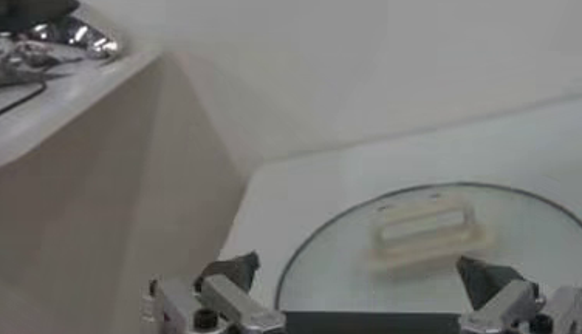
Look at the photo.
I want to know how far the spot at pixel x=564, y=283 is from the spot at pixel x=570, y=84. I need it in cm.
36.6
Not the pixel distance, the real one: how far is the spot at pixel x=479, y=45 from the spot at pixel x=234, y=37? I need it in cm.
32.7
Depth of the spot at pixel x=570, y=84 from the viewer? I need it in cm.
64.7
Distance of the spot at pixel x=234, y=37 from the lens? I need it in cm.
69.0
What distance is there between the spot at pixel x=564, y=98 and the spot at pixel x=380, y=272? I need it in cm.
39.5
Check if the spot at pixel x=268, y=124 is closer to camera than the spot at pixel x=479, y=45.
no
